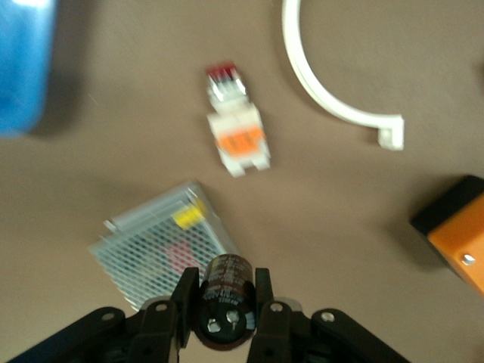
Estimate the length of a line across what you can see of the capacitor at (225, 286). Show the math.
Real size ≈ 4.7 cm
Endpoints: (225, 254), (225, 345)
Apparent size = 345 − 254 = 91 px
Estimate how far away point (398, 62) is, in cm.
23.2
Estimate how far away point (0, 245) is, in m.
0.275
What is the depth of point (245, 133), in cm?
21.7
